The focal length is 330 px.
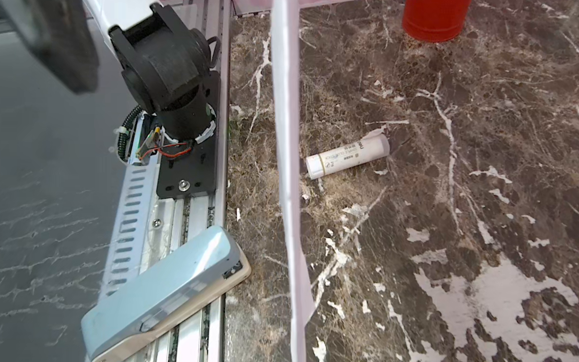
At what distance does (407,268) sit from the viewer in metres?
0.328

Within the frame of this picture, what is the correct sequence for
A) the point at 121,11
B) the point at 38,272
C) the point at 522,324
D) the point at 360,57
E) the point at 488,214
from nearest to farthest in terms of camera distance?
the point at 522,324 → the point at 121,11 → the point at 488,214 → the point at 38,272 → the point at 360,57

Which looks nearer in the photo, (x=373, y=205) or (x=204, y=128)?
(x=373, y=205)

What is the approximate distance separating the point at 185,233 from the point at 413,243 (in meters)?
0.247

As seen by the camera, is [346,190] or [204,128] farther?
[204,128]

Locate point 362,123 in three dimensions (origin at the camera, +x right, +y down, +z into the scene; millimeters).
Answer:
(96, -70, 426)

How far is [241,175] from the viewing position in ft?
1.330

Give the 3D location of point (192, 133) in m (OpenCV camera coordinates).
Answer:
(-0.120, -0.056, 0.411)

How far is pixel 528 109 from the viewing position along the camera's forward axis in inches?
16.04

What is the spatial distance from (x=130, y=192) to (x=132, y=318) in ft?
0.566

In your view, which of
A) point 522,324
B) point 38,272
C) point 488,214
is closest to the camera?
point 522,324

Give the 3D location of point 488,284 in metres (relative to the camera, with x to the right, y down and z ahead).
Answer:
(0.190, 0.092, 0.312)

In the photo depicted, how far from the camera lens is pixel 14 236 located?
39.5cm

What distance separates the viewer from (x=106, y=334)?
27.8cm

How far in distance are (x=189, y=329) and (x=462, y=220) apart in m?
0.296

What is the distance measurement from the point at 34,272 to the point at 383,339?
372mm

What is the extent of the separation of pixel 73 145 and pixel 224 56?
9.70 inches

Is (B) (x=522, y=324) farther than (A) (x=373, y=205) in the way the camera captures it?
No

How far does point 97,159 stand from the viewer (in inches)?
17.32

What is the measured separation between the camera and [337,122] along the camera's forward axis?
1.410ft

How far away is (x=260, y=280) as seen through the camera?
0.339 m

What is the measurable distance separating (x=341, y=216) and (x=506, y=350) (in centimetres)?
18.3

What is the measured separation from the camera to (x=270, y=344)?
309 mm
